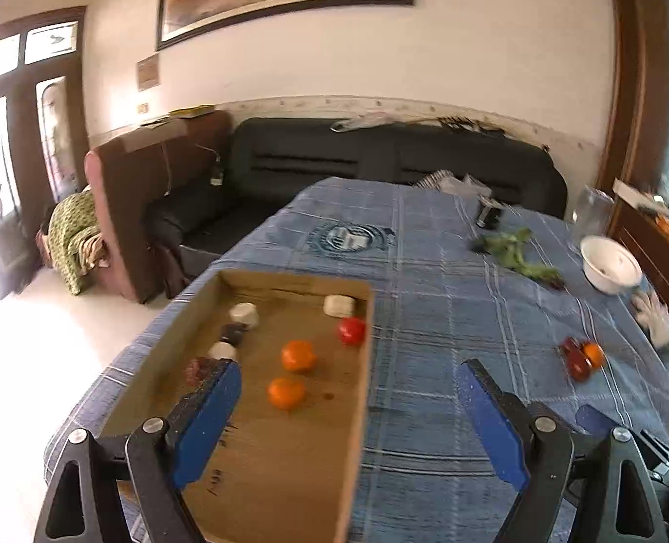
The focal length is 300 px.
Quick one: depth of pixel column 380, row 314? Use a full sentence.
The distance between the lens and pixel column 380, row 314 is 0.37 metres.
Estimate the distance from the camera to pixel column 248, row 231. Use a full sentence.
The distance from the camera to pixel column 248, row 231 comes out to 1.34 metres.
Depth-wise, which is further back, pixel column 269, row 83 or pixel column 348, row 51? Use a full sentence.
Between pixel column 269, row 83 and pixel column 348, row 51, the one lying at greater depth is pixel column 269, row 83.
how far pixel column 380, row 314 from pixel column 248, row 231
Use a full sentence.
Pixel column 248, row 231 lies at a distance from pixel column 380, row 314 of about 1.10 metres.
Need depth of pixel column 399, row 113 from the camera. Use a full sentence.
From the look of it, pixel column 399, row 113 is 1.46 metres from the camera.
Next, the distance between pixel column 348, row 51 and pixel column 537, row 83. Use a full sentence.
Measured point to point, pixel column 348, row 51 and pixel column 537, row 83 are 1.06 metres apart.
